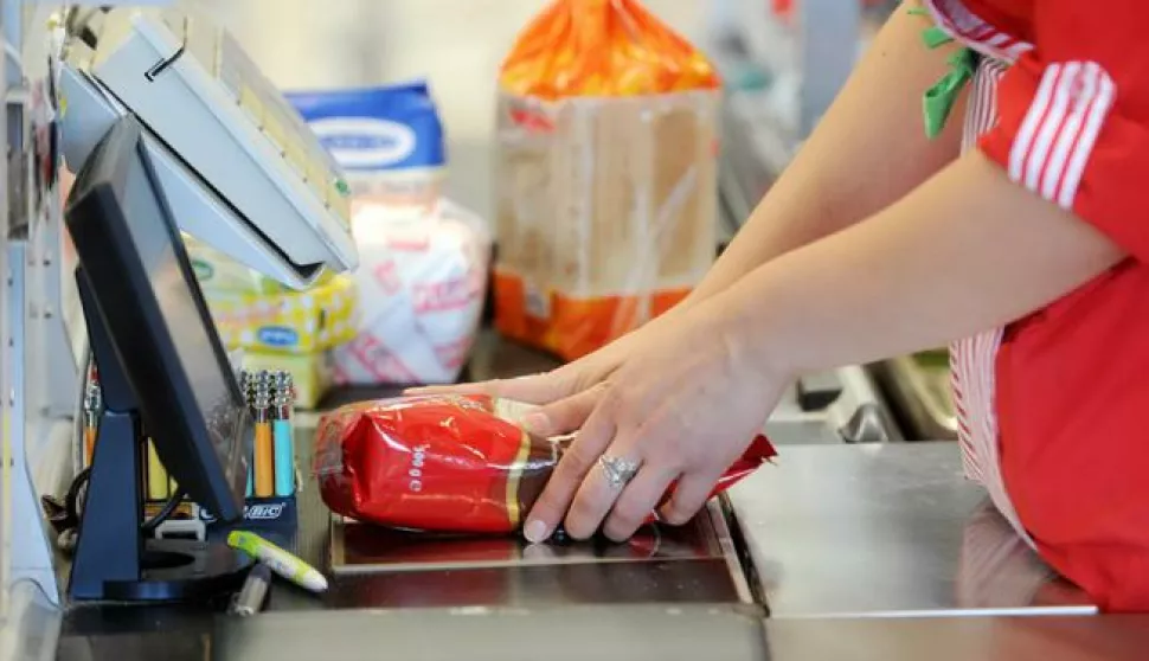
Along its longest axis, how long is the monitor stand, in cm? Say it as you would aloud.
Eighteen centimetres.
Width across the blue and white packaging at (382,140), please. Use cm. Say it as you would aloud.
Thirteen centimetres.
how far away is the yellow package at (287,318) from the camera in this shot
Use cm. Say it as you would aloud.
One hundred ninety-two centimetres.
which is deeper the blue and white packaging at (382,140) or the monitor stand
The blue and white packaging.
